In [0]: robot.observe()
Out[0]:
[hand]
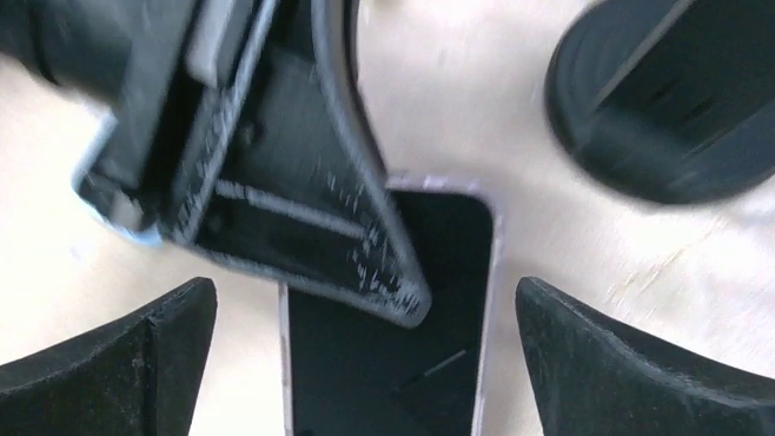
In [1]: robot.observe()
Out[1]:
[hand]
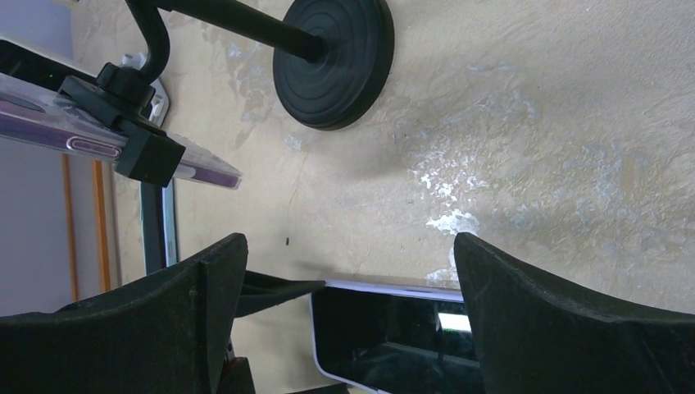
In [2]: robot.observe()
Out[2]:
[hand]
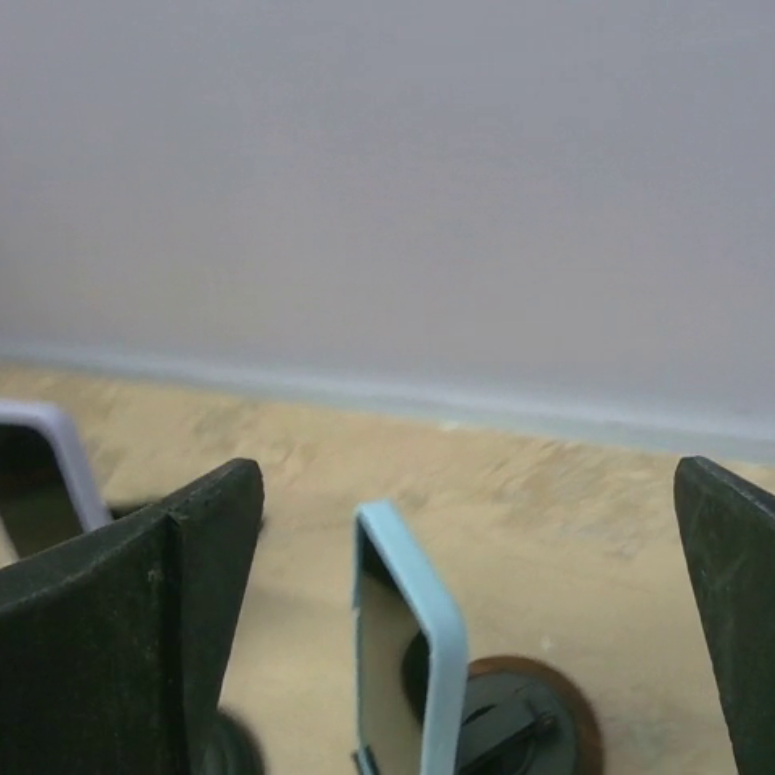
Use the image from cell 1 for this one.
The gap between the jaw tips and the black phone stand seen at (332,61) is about 156 mm.
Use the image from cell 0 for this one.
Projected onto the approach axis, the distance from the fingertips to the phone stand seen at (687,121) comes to 13 mm.
